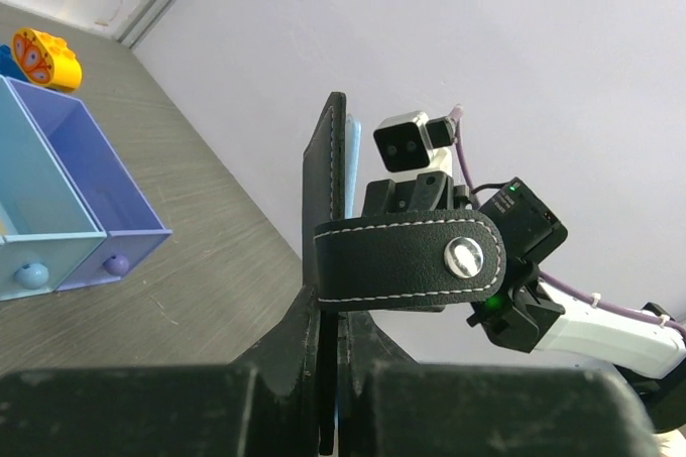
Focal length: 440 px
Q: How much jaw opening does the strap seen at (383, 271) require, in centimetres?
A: About 2.1 centimetres, judging by the image.
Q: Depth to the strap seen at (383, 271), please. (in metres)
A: Approximately 0.099 metres.
